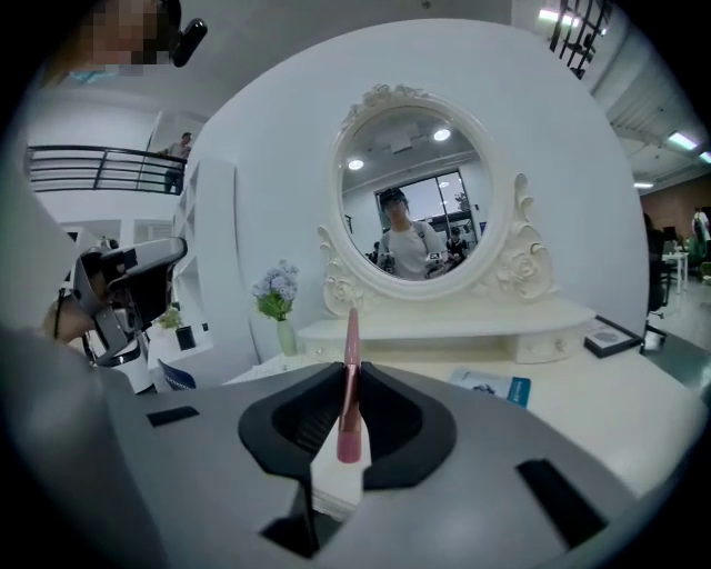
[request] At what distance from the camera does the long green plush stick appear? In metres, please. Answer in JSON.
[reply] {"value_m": null}
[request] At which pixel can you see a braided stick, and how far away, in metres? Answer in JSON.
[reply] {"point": null, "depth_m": null}
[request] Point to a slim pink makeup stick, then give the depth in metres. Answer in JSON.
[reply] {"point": [349, 390], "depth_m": 0.097}
